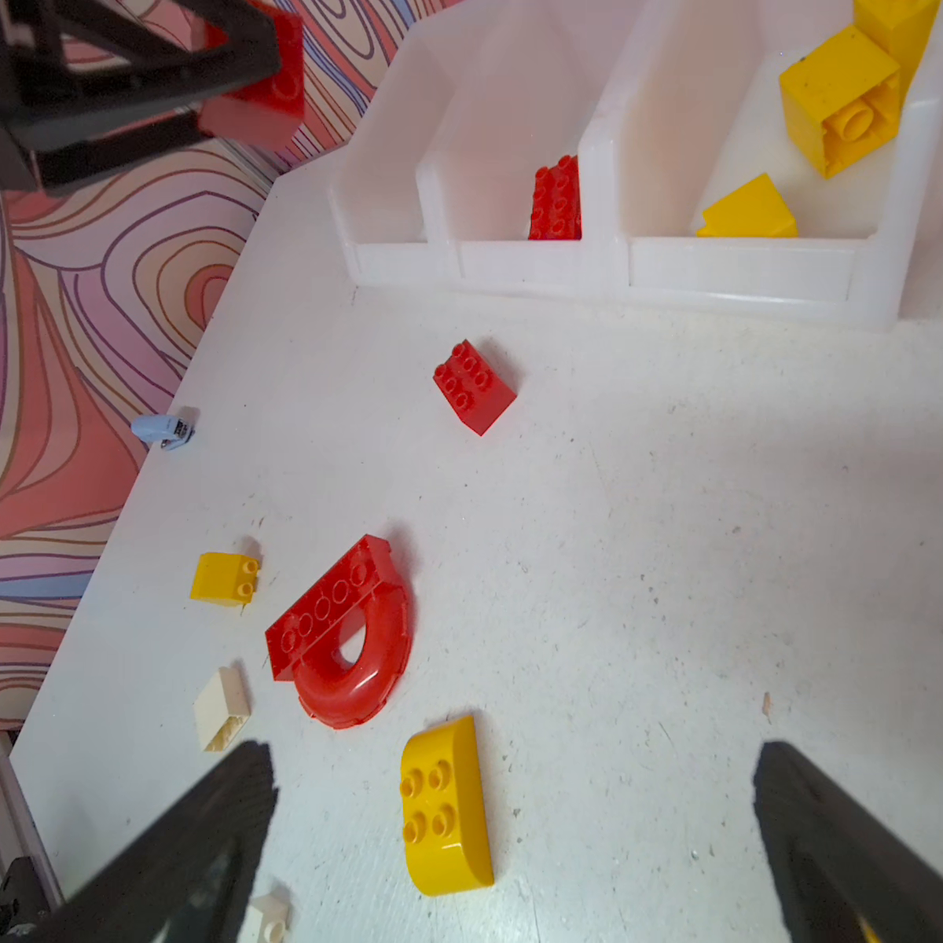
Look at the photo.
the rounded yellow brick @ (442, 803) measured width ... 37 millimeters.
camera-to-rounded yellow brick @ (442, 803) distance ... 231 millimeters.
